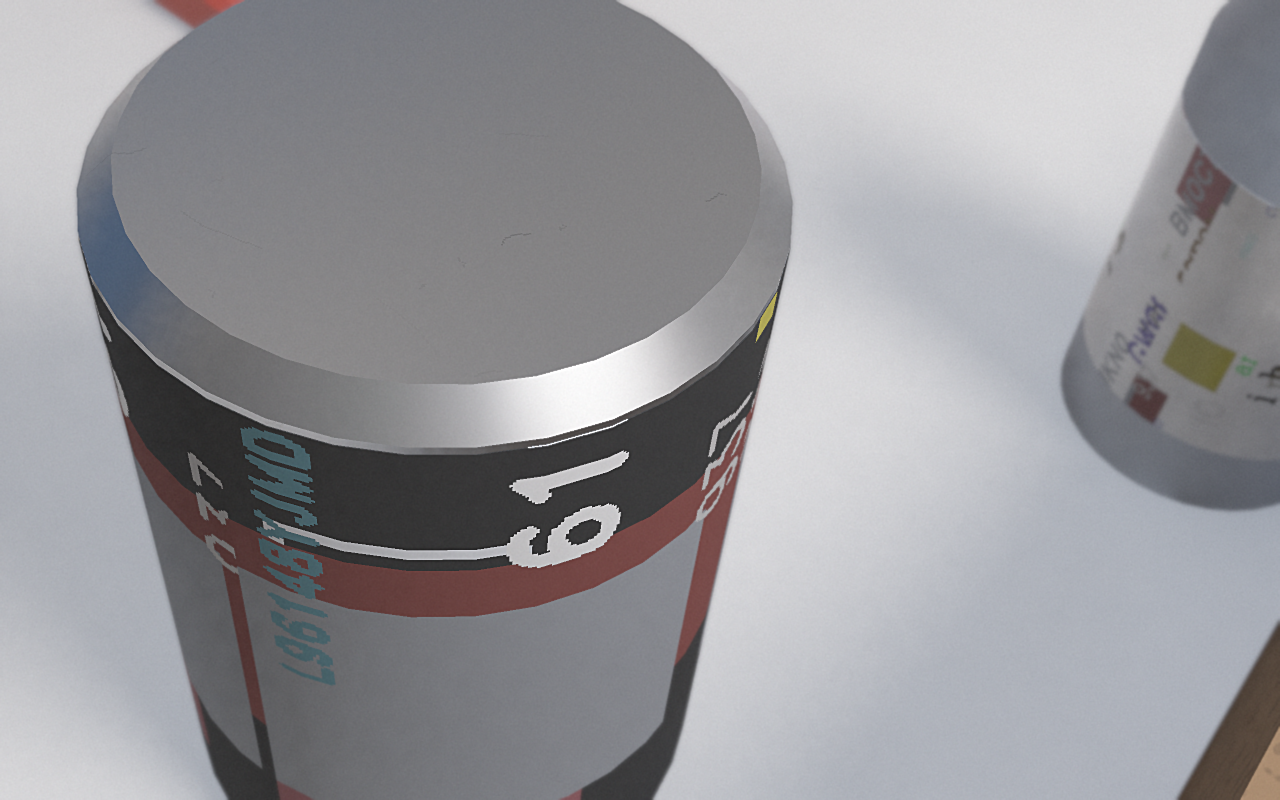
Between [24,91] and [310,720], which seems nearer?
[310,720]

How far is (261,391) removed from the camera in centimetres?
13.8

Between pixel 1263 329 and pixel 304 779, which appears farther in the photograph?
pixel 1263 329

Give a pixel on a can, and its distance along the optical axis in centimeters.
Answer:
(436, 382), 13.8 centimeters

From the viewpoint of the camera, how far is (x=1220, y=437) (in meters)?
0.266

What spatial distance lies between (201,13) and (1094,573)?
220mm

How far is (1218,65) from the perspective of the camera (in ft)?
0.772

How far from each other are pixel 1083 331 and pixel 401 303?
0.581 ft

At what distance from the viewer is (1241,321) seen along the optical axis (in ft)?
0.814

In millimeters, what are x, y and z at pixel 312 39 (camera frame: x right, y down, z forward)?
(-36, -39, 168)

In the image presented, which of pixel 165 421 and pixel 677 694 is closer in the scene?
pixel 165 421

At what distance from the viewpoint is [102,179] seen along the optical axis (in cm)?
15.2

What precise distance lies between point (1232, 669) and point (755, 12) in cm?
19.1

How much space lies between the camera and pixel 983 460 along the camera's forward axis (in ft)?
0.928

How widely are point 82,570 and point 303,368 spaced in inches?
5.17

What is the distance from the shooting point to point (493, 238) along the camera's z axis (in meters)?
0.150

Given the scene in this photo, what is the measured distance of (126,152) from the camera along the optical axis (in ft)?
0.504

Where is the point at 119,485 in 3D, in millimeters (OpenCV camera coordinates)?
(-88, 15, 262)
